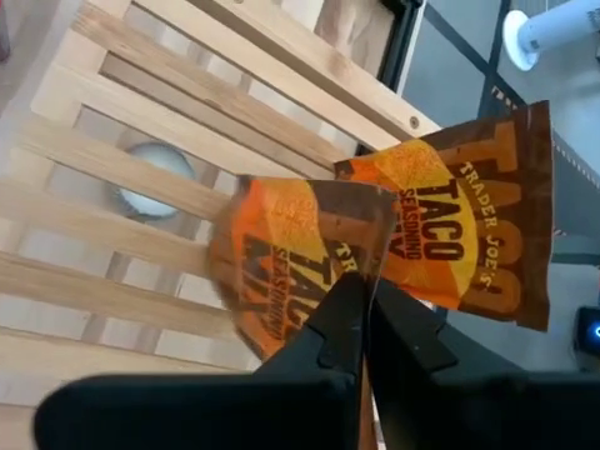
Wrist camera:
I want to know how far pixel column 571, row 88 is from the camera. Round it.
216 cm
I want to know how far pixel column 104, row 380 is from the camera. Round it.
4 cm
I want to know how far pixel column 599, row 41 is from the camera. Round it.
235 cm
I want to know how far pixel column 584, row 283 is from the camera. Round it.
224 cm
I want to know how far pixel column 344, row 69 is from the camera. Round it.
24 cm
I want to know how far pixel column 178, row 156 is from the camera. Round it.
20 cm
